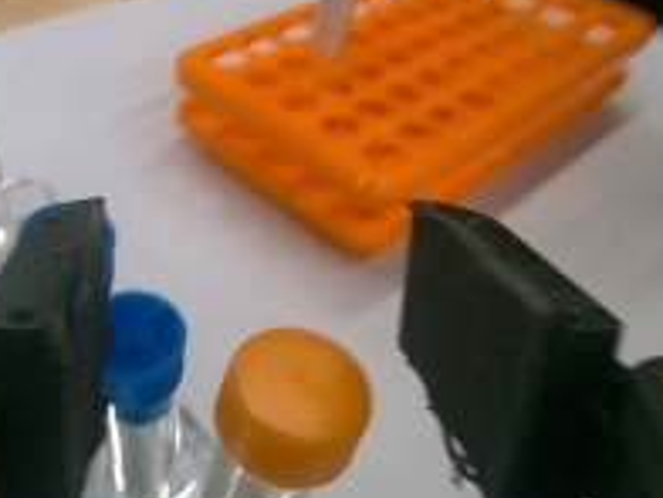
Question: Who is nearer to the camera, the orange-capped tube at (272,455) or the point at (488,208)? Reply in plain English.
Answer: Closer: the orange-capped tube at (272,455)

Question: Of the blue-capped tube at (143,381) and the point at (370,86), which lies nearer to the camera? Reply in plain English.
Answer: The blue-capped tube at (143,381), by the look of it.

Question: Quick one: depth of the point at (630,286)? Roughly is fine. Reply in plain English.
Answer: Looks like 34 centimetres.

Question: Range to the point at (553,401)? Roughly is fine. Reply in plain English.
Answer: The depth is 8 centimetres.

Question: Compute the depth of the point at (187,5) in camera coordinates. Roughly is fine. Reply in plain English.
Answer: The depth is 47 centimetres.

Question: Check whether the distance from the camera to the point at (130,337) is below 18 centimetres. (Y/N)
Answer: Y.

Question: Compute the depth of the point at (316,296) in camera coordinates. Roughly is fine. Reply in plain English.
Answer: About 30 centimetres from the camera.

